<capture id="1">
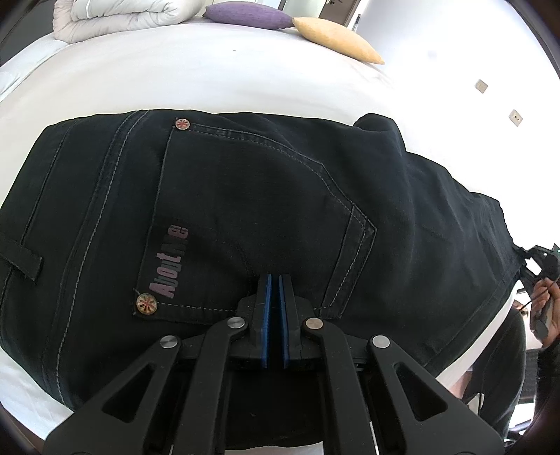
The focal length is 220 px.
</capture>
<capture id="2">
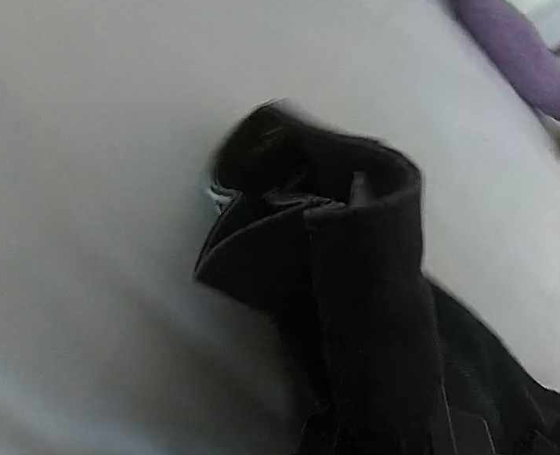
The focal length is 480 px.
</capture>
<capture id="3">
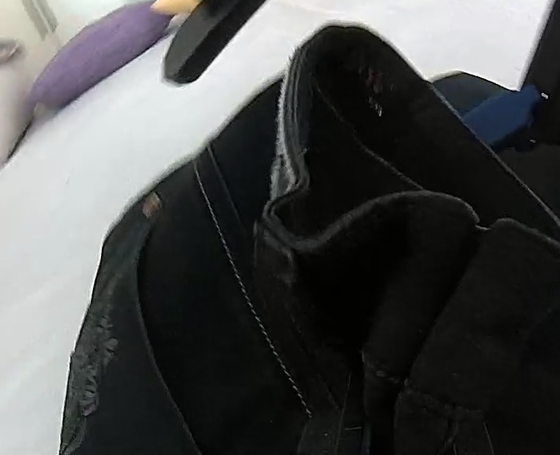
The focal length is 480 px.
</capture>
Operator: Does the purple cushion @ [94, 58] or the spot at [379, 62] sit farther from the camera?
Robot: From the camera's viewpoint, the farther of the purple cushion @ [94, 58] and the spot at [379, 62] is the purple cushion @ [94, 58].
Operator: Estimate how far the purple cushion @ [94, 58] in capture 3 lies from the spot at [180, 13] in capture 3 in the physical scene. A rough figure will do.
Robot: A string stretched from the spot at [180, 13] in capture 3 to the purple cushion @ [94, 58] in capture 3 would measure 25 centimetres.
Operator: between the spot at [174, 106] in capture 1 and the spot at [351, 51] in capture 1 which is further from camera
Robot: Checking the spot at [174, 106] in capture 1 against the spot at [351, 51] in capture 1, the farther from the camera turns out to be the spot at [351, 51] in capture 1.
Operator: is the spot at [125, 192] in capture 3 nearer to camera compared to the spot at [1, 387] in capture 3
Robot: nope
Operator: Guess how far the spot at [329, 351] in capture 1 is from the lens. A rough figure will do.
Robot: Along the camera's viewing axis, the spot at [329, 351] in capture 1 is 6 centimetres out.
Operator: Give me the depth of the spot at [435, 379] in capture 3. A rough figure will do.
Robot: The spot at [435, 379] in capture 3 appears at a camera distance of 9 centimetres.
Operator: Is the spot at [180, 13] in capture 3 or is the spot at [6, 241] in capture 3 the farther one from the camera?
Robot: Looking at the spot at [180, 13] in capture 3 and the spot at [6, 241] in capture 3, the one further back is the spot at [180, 13] in capture 3.
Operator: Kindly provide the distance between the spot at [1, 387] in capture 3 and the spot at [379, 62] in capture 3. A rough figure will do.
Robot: Measured in 3D, the distance from the spot at [1, 387] in capture 3 to the spot at [379, 62] in capture 3 is 42 centimetres.
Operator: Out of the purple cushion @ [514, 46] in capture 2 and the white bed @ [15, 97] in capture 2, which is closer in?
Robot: When the purple cushion @ [514, 46] in capture 2 and the white bed @ [15, 97] in capture 2 are compared by distance to the camera, the closer is the white bed.
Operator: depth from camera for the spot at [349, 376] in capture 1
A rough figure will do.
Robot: Along the camera's viewing axis, the spot at [349, 376] in capture 1 is 5 centimetres out.
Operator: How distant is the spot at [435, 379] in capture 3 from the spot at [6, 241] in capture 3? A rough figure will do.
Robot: The spot at [6, 241] in capture 3 and the spot at [435, 379] in capture 3 are 72 centimetres apart.
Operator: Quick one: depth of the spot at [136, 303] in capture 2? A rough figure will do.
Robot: As far as I can tell, the spot at [136, 303] in capture 2 is 23 centimetres from the camera.
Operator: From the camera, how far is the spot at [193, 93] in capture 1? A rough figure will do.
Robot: The spot at [193, 93] in capture 1 lies at roughly 32 centimetres from the camera.
